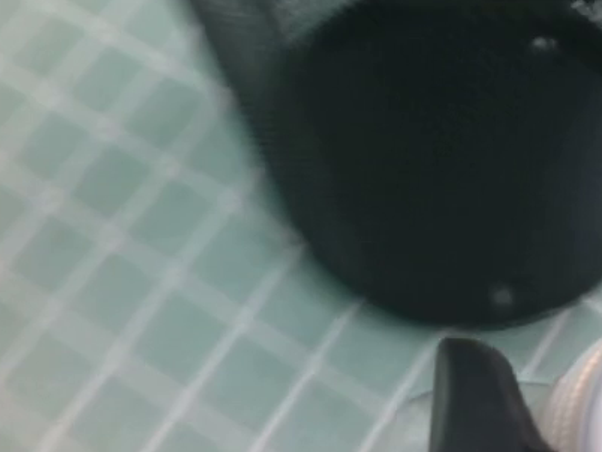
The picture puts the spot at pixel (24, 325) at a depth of 432 millimeters.
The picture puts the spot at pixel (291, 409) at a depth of 403 millimeters.
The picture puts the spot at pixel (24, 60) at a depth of 485 millimeters.
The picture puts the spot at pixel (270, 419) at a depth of 403 millimeters.
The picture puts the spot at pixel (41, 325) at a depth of 431 millimeters.
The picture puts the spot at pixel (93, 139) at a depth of 463 millimeters.
